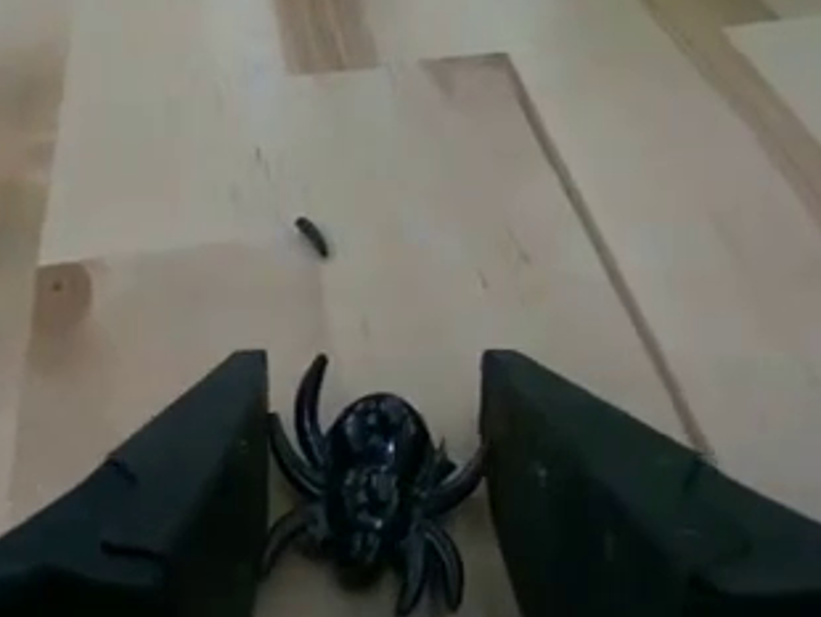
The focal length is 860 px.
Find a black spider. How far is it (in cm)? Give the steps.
Location: (377, 483)
Edges: (353, 587), (384, 393)
Size in pixels = √((384 − 353)² + (587 − 393)²) = 196 px
Real size ≈ 2.2 cm
Distance = focal length × real size ÷ size in pixels = 860 × 2.2 ÷ 196 = 9.7 cm
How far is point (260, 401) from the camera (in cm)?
9.1
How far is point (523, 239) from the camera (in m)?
0.12
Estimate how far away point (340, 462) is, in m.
0.10
